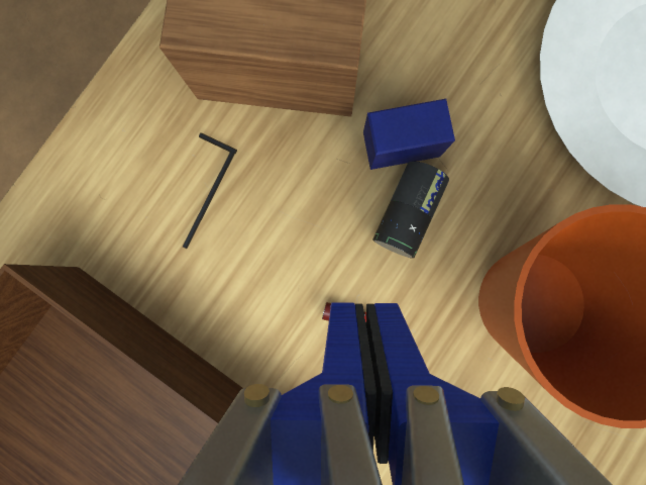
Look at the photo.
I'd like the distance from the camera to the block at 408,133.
About 23.0 cm
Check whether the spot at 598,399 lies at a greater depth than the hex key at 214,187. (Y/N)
N
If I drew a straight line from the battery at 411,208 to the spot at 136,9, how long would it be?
About 115.6 cm
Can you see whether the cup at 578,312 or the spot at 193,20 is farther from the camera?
The cup at 578,312
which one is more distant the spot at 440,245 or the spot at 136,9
The spot at 136,9
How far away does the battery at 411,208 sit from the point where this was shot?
About 23.5 cm
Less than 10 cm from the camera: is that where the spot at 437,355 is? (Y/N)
N
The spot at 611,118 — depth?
About 25.9 cm
